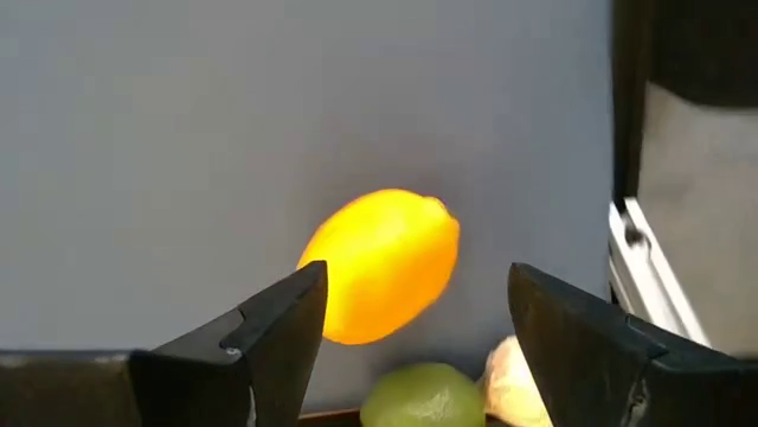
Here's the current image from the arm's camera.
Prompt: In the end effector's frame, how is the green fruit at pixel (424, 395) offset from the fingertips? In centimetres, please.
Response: In the gripper frame, the offset from the fingertips to the green fruit at pixel (424, 395) is 0.9 centimetres to the right, 8.2 centimetres down and 4.2 centimetres forward.

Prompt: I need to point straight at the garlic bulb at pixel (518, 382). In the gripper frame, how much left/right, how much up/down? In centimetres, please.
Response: Move the gripper 5.0 centimetres to the right and 7.0 centimetres down.

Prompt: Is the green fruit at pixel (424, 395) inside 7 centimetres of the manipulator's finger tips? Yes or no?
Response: no

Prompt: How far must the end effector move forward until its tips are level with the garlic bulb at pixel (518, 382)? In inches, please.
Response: 1.5 inches in the pointing direction.

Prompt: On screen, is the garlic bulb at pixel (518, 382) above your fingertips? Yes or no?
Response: No.

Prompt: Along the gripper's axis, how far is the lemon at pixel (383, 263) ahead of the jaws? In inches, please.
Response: 0.8 inches more.

